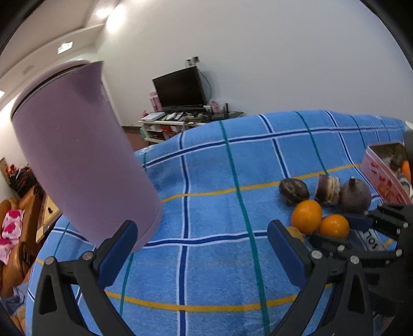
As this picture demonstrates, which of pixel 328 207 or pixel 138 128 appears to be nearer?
pixel 328 207

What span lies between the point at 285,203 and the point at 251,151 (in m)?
0.097

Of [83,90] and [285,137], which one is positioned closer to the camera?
[83,90]

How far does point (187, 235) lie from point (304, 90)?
1.353 metres

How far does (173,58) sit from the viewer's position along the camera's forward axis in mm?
1502

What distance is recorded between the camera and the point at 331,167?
204mm

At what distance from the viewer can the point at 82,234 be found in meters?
0.160

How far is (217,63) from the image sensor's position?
4.114 ft

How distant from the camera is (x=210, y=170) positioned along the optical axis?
0.813ft

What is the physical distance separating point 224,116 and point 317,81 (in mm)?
887

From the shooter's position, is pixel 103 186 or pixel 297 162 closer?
pixel 103 186

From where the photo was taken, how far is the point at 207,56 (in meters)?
1.253

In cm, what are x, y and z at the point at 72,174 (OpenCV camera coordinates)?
(-12.4, -0.3, 11.2)

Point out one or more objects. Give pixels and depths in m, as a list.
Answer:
- TV stand (181, 119): 1.626 m
- oranges (307, 216): 0.137 m
- tall lilac kettle (83, 157): 0.116 m

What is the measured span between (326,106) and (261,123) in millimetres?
1167

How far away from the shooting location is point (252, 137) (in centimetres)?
24.6

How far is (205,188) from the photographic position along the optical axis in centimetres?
23.9

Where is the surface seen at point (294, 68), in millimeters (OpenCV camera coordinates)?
(720, -850, 861)
